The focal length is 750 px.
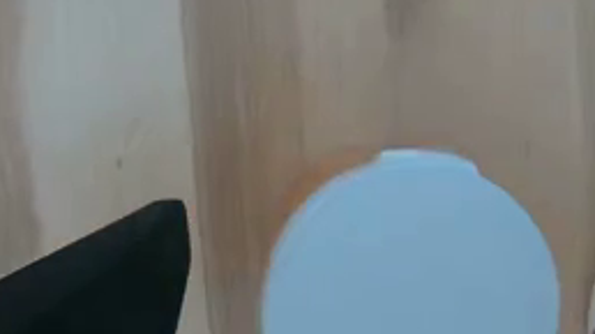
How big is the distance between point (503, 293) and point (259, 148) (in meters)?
0.076

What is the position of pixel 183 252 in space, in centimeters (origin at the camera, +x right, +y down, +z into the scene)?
(-1.6, 1.2, 11.1)

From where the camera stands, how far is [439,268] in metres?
0.108

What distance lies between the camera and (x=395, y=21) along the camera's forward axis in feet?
0.547

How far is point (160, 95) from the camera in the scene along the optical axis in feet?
0.551

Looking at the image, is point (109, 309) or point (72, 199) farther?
point (72, 199)

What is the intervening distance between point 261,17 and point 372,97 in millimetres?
31

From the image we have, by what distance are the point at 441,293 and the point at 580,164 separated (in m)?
0.081

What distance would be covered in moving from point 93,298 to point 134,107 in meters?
0.089

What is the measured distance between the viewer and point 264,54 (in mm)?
167

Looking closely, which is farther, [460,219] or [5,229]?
[5,229]

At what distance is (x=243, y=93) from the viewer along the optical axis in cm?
16.8

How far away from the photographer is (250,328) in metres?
0.175

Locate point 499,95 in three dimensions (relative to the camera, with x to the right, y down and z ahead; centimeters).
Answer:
(4.7, -1.7, 16.9)

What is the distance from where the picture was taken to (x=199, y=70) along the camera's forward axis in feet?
0.550

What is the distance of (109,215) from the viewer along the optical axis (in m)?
0.171

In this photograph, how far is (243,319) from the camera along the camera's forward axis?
0.573 feet

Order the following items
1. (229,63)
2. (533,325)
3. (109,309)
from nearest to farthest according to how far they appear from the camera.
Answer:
(109,309) → (533,325) → (229,63)

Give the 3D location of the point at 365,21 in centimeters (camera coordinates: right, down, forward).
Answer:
(1.6, -3.3, 16.7)

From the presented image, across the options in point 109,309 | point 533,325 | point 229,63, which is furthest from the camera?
point 229,63

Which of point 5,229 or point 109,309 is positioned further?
point 5,229

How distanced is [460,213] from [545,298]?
0.061 feet

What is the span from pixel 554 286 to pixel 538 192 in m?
0.067
